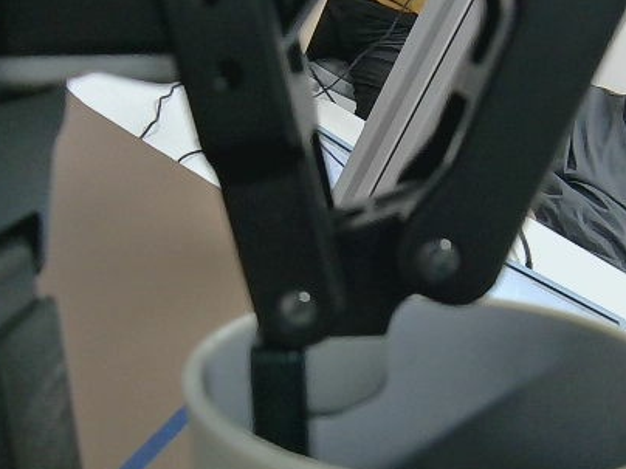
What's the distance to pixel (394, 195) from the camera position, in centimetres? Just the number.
10.2
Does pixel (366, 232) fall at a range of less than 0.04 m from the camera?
Nope
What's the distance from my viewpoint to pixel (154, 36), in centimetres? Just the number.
9.3
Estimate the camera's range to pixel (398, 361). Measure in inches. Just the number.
6.2
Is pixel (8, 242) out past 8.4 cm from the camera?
Yep
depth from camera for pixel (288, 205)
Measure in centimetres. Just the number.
9.4
